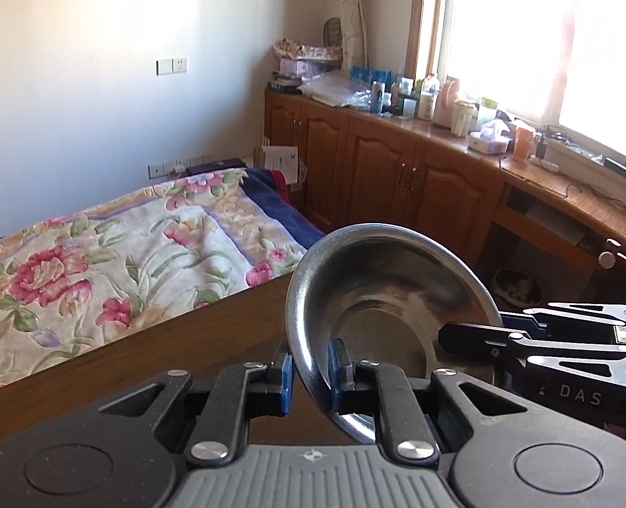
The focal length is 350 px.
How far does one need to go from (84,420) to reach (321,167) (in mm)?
1709

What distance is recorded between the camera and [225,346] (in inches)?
12.51

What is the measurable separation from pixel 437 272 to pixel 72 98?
182.5cm

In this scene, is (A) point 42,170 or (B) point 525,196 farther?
(A) point 42,170

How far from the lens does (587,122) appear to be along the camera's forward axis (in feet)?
3.36

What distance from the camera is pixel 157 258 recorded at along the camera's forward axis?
2.790 ft

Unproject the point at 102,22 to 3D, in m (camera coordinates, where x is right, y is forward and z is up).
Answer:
(-1.007, 1.171, 1.128)

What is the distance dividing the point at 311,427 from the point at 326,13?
224.3 cm

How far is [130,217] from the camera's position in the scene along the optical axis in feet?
3.28

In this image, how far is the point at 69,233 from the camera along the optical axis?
2.948ft

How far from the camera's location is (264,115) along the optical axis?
197.3cm

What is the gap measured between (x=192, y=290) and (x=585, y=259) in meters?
1.12

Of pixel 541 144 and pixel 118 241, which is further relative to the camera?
pixel 541 144

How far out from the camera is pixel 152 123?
5.300ft

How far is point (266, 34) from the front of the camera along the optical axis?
169.6 centimetres

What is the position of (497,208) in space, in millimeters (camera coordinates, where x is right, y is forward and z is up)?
(598, 1021, 154)

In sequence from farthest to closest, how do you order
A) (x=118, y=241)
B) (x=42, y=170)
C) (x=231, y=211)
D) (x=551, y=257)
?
(x=42, y=170) > (x=551, y=257) > (x=231, y=211) > (x=118, y=241)

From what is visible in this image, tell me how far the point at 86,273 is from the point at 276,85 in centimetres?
148.6

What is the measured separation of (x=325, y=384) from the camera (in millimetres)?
127

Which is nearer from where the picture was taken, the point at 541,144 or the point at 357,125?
the point at 541,144

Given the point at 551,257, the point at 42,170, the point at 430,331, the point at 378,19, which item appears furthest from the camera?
the point at 378,19

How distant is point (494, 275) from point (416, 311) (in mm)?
1262

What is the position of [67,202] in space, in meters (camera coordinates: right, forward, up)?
(-1.298, 1.505, 0.287)
